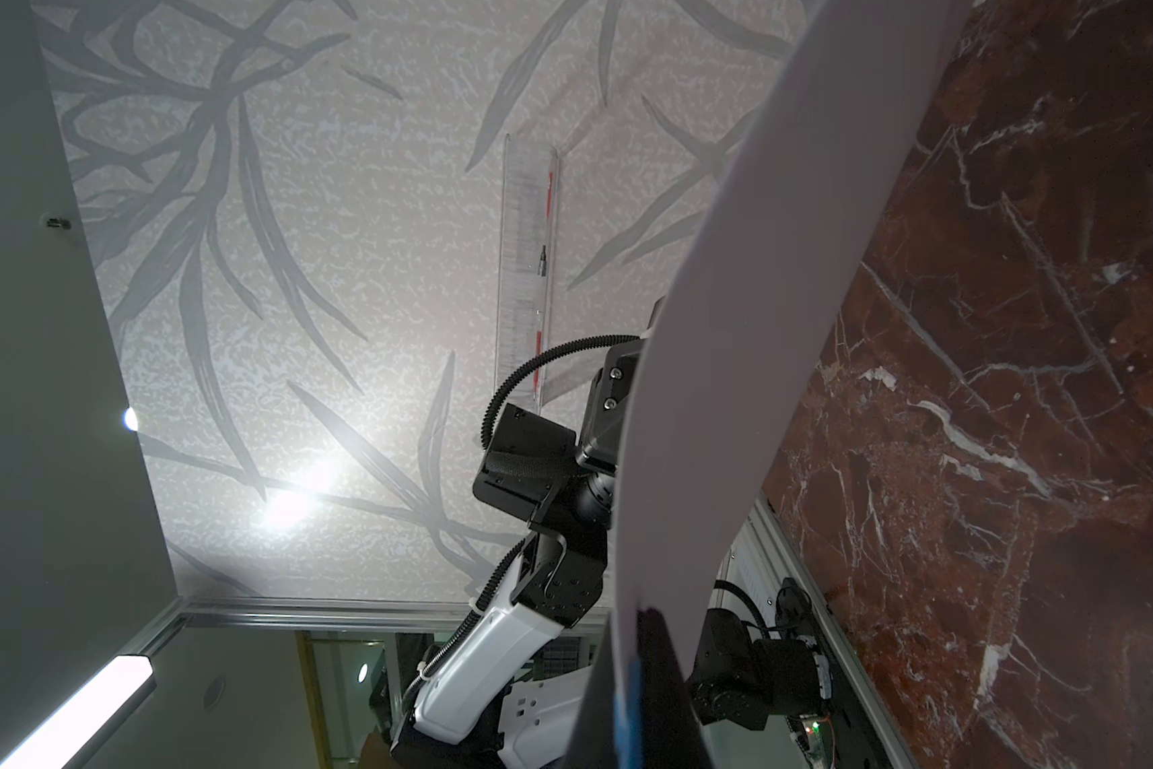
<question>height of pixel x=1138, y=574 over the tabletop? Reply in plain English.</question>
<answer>It's 0.000 m up.</answer>
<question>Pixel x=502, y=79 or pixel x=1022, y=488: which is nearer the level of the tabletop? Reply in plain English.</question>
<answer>It's pixel x=1022, y=488.</answer>
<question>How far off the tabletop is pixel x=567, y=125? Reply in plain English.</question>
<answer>It's 0.313 m up.</answer>
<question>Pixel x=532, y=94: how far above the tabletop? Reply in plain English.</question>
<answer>It's 0.360 m up.</answer>
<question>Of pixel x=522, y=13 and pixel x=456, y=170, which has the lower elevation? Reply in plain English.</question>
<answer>Pixel x=522, y=13 is lower.</answer>
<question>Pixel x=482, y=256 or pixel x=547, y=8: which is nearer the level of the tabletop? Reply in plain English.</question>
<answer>Pixel x=547, y=8 is lower.</answer>
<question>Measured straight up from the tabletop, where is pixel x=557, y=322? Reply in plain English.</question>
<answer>Its height is 0.316 m.</answer>
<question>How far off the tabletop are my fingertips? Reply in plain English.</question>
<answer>The tips are 0.255 m up.</answer>
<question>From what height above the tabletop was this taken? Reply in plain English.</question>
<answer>It's 0.268 m up.</answer>
